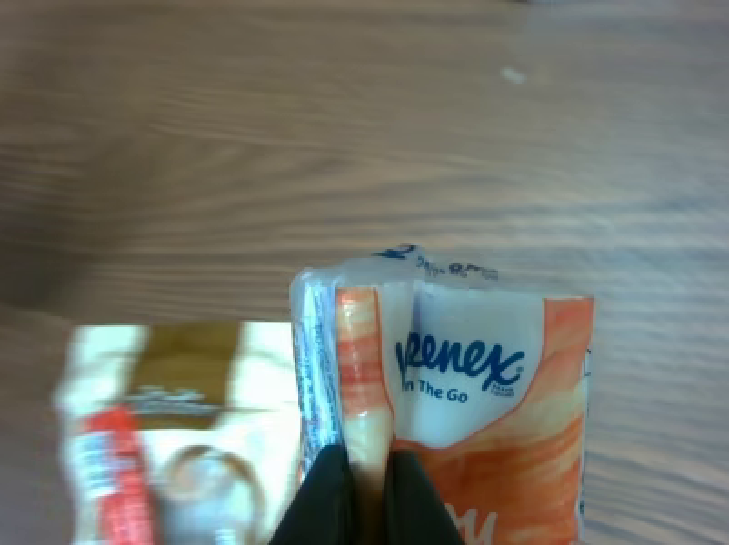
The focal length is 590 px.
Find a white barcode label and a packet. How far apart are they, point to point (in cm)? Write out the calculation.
White barcode label: at (93, 444), depth ≈ 30.5 cm
Packet: at (444, 355), depth ≈ 9.4 cm
Difference in the image plane ≈ 17.7 cm
Depth difference = 30.5 - 9.4 = 21.1 cm
Total distance = √(difference in the image plane² + depth difference²) = √(17.7² + 21.1²) = 27.5 cm
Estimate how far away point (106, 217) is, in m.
0.367
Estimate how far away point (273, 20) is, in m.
0.360
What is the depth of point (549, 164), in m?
0.301
